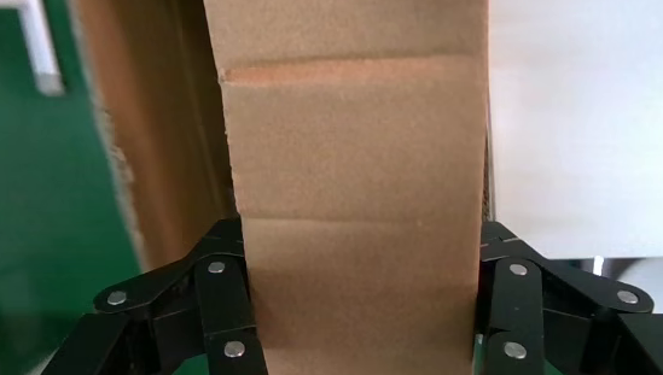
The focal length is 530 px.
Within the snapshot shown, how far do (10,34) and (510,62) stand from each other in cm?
128.2

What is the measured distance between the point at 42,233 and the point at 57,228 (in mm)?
60

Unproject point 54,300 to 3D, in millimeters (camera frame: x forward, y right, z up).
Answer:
(1620, -877, -360)

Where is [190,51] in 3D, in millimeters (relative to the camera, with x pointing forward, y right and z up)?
(571, -155, 150)

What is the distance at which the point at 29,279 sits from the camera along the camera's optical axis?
1609mm

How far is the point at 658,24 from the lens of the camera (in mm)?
514

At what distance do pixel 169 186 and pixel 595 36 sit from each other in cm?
45.0

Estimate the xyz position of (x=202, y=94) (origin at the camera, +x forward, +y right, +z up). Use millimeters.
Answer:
(586, -146, 105)

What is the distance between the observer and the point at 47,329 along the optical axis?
167.3 cm

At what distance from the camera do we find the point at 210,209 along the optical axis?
58.9 cm

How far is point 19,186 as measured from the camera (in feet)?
4.846

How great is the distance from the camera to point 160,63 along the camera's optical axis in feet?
1.689

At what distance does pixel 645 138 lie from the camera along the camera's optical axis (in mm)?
564

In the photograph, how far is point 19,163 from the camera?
1445 millimetres

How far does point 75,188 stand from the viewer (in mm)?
1435
